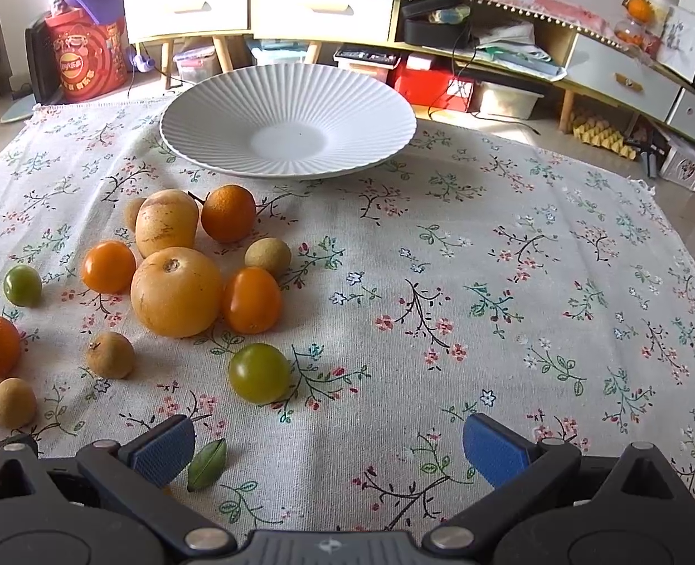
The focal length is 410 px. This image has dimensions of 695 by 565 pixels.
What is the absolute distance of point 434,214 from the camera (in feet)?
1.00

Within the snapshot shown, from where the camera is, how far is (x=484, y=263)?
0.28 metres

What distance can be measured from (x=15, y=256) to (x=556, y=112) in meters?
1.56

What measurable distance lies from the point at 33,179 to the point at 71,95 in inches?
46.09

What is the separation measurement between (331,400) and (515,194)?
0.837 feet

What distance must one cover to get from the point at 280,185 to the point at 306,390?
161 millimetres

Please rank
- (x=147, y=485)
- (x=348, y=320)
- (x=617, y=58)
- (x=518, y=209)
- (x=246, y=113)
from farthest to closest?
(x=617, y=58), (x=246, y=113), (x=518, y=209), (x=348, y=320), (x=147, y=485)

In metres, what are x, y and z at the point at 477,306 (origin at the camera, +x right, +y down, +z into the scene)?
(0.079, 0.014, 0.245)

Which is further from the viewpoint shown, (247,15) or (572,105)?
(572,105)

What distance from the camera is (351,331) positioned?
0.722 feet

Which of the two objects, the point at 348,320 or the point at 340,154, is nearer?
the point at 348,320

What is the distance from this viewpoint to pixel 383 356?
0.21 metres

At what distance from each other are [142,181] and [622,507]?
1.098 feet

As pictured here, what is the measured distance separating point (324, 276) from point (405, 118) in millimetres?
169

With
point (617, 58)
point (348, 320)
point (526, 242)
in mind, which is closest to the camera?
point (348, 320)

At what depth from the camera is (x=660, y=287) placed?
29.2 cm

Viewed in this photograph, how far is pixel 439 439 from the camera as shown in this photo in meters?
0.19

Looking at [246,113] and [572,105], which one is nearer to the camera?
[246,113]

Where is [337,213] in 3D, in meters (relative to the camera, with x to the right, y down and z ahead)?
(-0.007, -0.047, 0.283)

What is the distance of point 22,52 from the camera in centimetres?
111.2

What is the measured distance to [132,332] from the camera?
0.21 m

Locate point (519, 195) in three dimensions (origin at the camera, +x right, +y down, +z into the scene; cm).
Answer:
(15.2, -7.9, 34.1)

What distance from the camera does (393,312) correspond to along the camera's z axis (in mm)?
234
